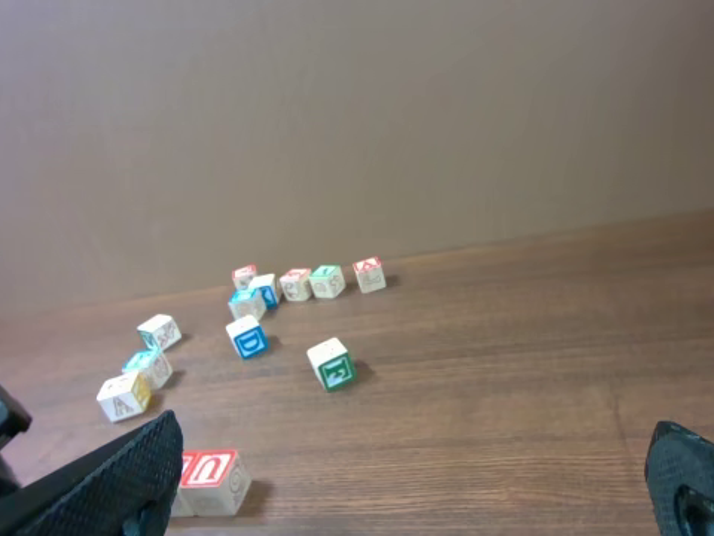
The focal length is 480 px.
What direction, left or right, puts the gripper in line with the arch-letter cube at x=124, y=395?
Left

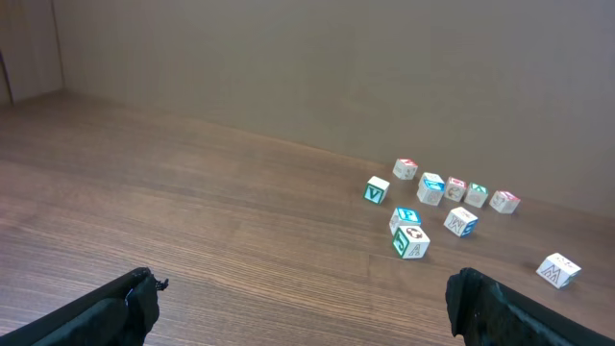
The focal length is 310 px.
What direction, left or right, puts the gripper in line with the arch-letter cube at x=410, y=240?
Right

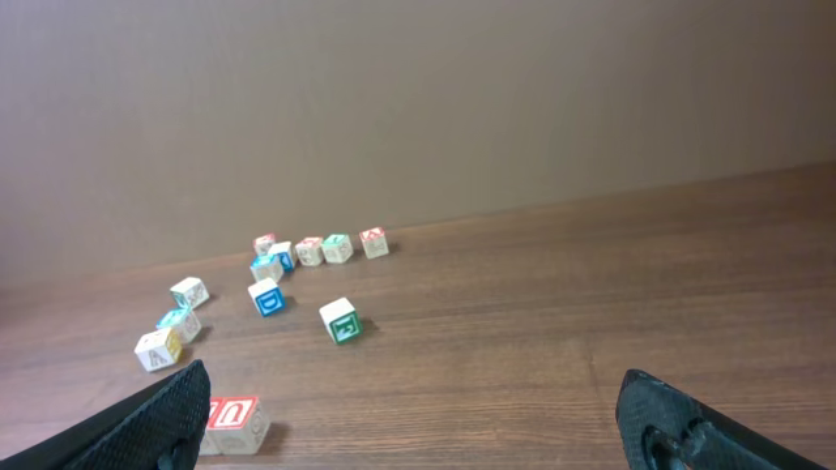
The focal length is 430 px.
What direction, left or right, puts the gripper in line with the arch-letter cube at x=158, y=347?
Left

